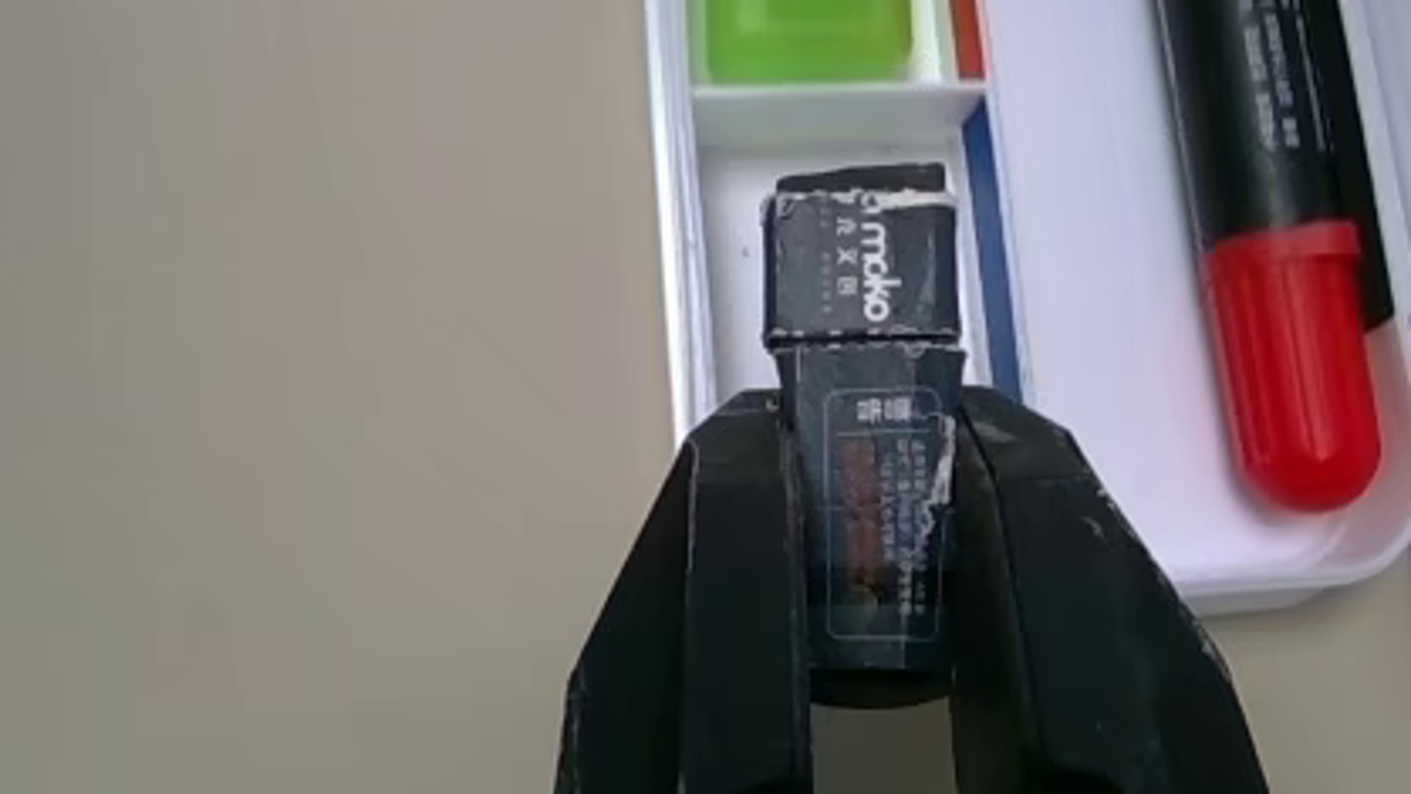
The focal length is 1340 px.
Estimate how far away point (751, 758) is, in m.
0.080
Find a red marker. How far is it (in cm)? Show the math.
Location: (1274, 228)
Edge pixels: (1170, 59), (1307, 37)
Apparent size = sqrt((1307 - 1170)^2 + (59 - 37)^2) = 139 px
Actual size: about 1.6 cm
Depth = focal length * actual size / apparent size = 1340 * 1.6 / 139 = 15.4 cm
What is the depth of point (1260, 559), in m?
0.160
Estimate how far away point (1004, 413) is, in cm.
11.6
